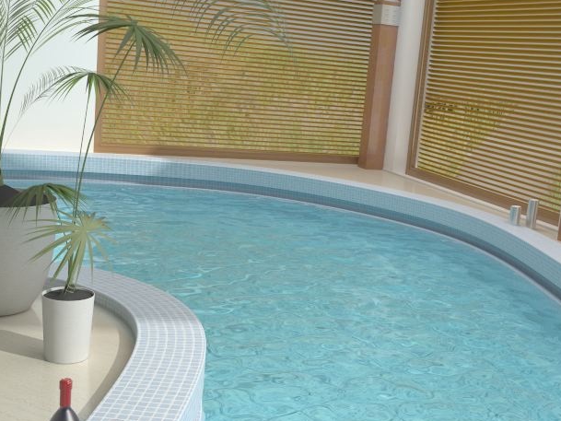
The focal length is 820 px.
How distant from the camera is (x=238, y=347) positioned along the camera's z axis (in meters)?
5.19

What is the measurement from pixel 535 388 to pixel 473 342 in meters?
0.81

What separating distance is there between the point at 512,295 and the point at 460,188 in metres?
4.16

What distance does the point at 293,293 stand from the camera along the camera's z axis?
6489mm

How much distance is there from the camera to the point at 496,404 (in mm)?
4569

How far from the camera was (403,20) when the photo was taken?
39.8 feet

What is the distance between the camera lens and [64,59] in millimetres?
11135

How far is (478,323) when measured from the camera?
606 centimetres

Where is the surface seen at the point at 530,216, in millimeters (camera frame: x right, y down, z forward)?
(2709, 69, 8681)

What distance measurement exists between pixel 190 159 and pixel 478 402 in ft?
25.8

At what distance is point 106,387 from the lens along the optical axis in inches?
151

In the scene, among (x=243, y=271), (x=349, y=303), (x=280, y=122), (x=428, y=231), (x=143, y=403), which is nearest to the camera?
(x=143, y=403)

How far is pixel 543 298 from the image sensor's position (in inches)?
273

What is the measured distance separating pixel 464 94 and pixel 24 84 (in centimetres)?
592

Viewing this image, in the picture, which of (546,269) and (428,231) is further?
(428,231)

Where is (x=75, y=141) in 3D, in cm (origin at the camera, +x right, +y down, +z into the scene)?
(-276, -93, 1140)

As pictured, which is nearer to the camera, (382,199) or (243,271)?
(243,271)

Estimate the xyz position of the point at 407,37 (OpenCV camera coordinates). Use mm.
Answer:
(1877, -2556, 11994)

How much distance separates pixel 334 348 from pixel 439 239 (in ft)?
13.2

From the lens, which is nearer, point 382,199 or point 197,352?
point 197,352

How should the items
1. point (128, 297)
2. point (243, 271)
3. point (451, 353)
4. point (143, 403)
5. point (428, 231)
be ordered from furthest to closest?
point (428, 231)
point (243, 271)
point (451, 353)
point (128, 297)
point (143, 403)

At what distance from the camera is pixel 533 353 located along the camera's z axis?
18.0 ft

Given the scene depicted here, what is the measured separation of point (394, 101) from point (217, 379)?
27.4 feet
